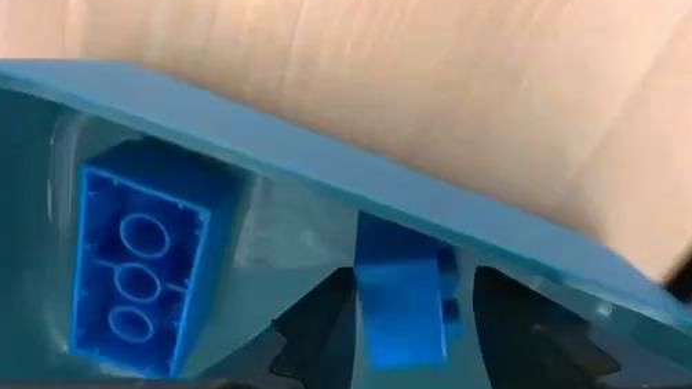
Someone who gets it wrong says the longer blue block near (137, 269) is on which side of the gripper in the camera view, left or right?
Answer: right
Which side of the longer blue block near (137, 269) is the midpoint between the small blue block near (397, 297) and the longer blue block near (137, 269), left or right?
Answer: right
